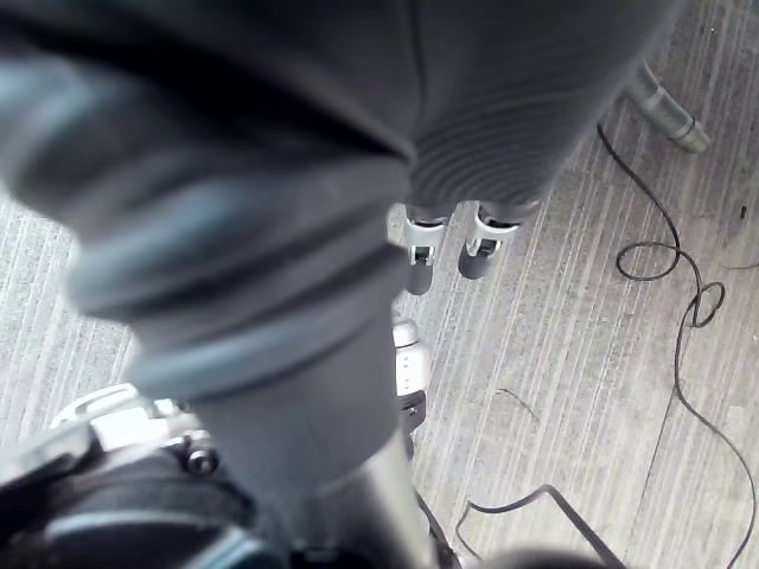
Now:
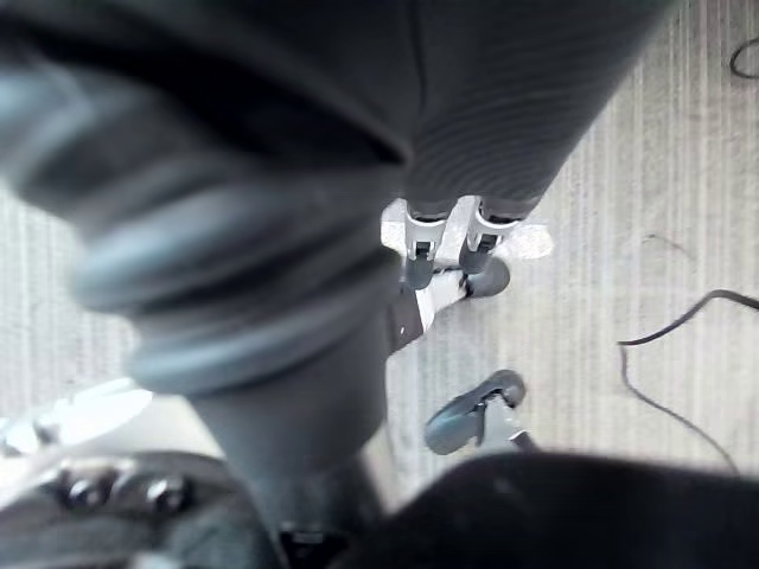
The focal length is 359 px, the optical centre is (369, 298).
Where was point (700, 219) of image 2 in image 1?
[551, 386]
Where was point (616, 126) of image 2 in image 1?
[500, 284]
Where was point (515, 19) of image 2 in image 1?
on the gripper
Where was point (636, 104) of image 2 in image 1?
[523, 270]
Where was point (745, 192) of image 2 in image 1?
[597, 373]
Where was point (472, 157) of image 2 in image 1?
on the gripper
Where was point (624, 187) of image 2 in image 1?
[493, 341]
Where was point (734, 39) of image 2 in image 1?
[627, 235]
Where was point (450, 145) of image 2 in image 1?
on the gripper
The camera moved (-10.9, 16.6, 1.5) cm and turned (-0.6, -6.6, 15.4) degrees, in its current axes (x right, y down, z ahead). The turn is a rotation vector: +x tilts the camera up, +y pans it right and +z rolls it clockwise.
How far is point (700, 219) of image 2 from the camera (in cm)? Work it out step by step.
Match in image 1: (551, 386)
Lens distortion: small
With the camera's turn undone = (551, 386) rotated by (0.6, 6.6, -15.4) degrees = (624, 327)
Disparity in y = 327 - 219 = 108 px
Pixels from centre = 327 - 298 = 29 px
Depth = (focal length × move down - pixels from centre × move ahead) / disparity = (359 × 16.6 - 29 × 1.5) / 108 = (5959.4 - 43.5) / 108 = 5915.9 / 108 = 54.8 cm
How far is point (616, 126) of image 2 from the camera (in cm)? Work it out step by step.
Match in image 1: (500, 284)
Lens distortion: small
With the camera's turn undone = (500, 284) rotated by (0.6, 6.6, -15.4) degrees = (539, 238)
Disparity in y = 238 - 126 = 112 px
Pixels from centre = 238 - 298 = -60 px
Depth = (focal length × move down - pixels from centre × move ahead) / disparity = (359 × 16.6 - (-60) × 1.5) / 112 = (5959.4 - (-90)) / 112 = 6049.4 / 112 = 54.0 cm
